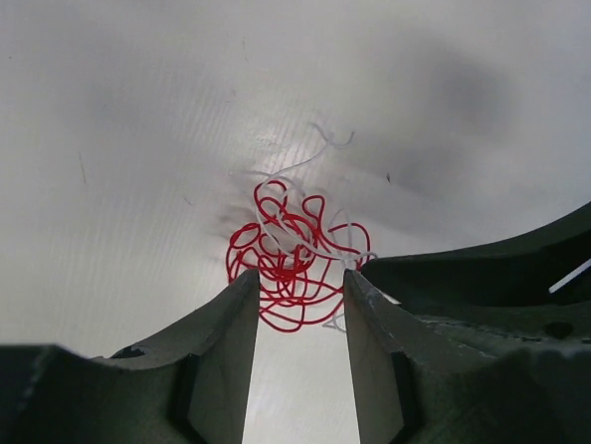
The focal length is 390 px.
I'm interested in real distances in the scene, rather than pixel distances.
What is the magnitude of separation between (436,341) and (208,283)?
0.19 meters

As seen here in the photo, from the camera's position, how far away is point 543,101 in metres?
0.27

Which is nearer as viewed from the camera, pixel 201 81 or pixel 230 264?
pixel 201 81

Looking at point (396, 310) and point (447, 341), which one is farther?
point (396, 310)

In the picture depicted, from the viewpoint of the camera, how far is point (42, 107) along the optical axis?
0.665 feet

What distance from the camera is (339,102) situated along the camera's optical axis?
0.24 metres

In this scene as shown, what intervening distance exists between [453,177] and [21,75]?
26.1 centimetres

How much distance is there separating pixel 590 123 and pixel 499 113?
0.08m

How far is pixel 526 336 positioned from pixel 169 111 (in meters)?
0.20

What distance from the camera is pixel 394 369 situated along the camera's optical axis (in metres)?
0.06

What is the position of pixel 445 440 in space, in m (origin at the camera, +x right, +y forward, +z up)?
(0.020, 0.050, -0.029)

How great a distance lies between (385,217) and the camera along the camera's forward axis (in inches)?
10.57

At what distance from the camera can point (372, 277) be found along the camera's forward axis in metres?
0.20

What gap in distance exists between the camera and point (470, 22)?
24.2 cm

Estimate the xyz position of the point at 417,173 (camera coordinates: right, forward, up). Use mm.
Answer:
(83, 264, 33)

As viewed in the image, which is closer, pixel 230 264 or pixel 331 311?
pixel 230 264

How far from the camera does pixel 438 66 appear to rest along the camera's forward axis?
0.24 m
